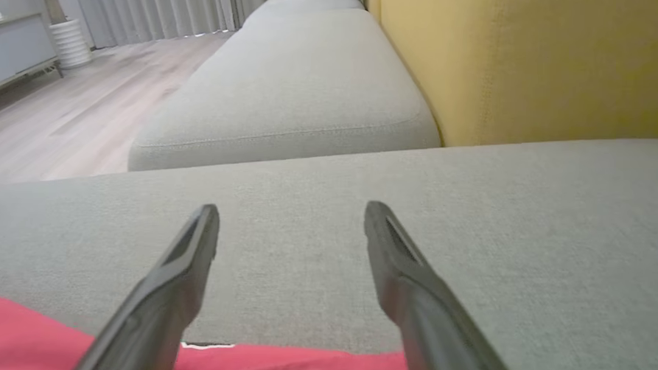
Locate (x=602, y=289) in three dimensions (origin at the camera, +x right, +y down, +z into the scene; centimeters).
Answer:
(17.2, 6.6, 24.5)

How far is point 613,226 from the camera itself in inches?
11.62

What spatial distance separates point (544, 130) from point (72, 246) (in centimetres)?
58.8

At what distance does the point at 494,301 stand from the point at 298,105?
475mm

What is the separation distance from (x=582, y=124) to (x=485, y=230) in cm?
33.2

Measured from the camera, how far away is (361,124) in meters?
0.599

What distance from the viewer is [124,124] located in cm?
164.4

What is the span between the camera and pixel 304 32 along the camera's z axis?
109.8cm

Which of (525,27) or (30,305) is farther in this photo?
(525,27)

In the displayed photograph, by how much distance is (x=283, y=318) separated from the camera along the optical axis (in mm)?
235

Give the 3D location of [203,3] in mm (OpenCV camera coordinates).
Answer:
(-1209, -1762, 3384)

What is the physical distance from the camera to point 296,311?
0.782ft

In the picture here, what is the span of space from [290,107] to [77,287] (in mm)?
444

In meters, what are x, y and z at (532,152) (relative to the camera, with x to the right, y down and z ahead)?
(0.217, -0.035, 0.414)

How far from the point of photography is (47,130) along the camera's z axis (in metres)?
1.691

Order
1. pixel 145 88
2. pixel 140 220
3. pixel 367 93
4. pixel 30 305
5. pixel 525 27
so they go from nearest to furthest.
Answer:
pixel 30 305, pixel 140 220, pixel 525 27, pixel 367 93, pixel 145 88

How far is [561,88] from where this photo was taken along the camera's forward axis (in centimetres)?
49.3

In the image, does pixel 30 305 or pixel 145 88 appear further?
pixel 145 88

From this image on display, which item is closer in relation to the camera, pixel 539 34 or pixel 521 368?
pixel 521 368

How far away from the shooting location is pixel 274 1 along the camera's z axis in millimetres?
1999

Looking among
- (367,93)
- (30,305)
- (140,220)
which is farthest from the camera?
(367,93)

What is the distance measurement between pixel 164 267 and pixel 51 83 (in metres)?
3.328

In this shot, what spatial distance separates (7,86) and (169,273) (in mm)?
3684
